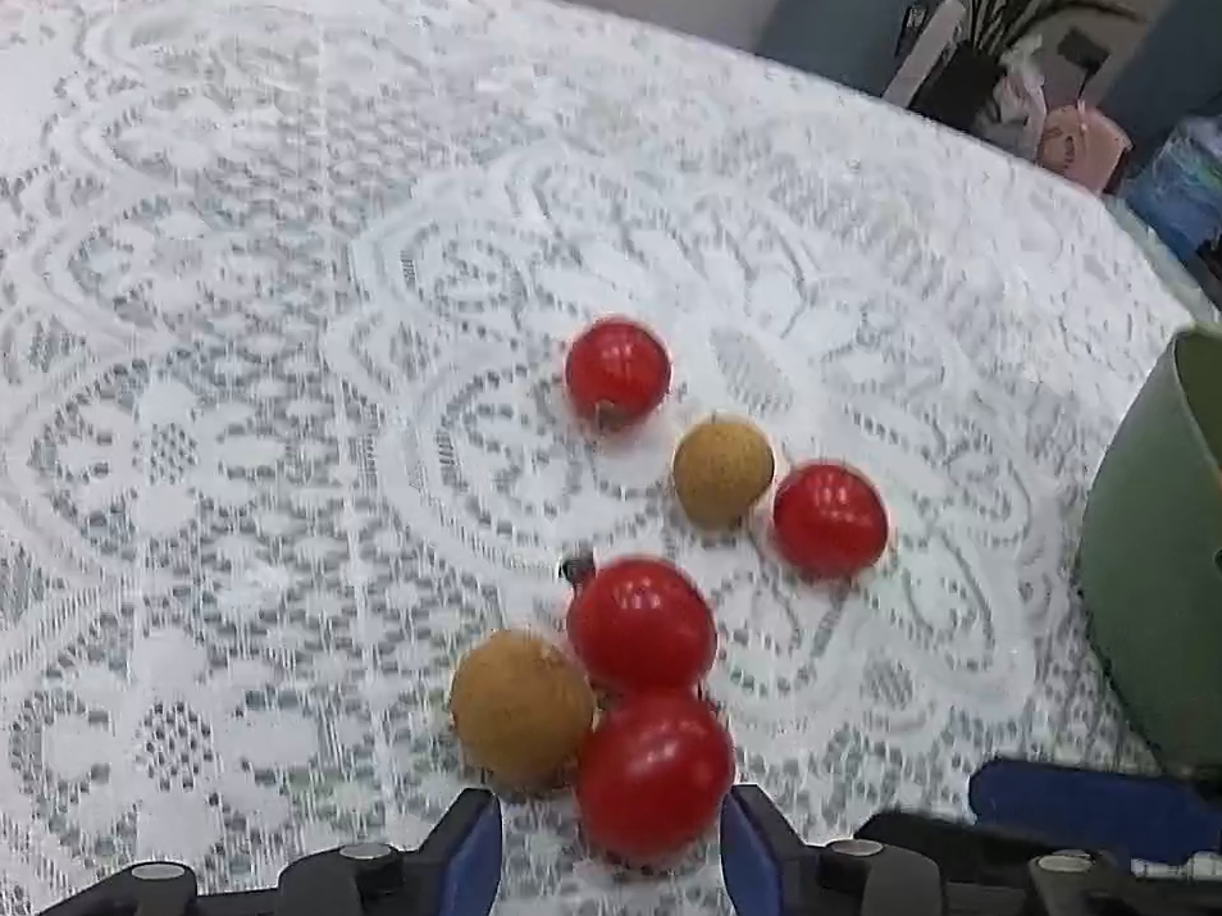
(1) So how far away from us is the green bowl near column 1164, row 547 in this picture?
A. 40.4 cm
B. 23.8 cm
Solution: B. 23.8 cm
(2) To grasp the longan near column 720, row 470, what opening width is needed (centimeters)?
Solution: 2.6 cm
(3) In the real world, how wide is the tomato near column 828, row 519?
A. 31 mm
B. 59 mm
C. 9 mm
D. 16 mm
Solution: A. 31 mm
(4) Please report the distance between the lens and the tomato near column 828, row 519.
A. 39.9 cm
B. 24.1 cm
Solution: B. 24.1 cm
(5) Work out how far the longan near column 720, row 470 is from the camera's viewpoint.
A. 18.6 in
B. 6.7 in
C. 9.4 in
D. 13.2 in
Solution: C. 9.4 in
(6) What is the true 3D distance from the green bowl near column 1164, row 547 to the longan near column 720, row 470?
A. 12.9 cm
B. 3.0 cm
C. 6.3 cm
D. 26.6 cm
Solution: A. 12.9 cm
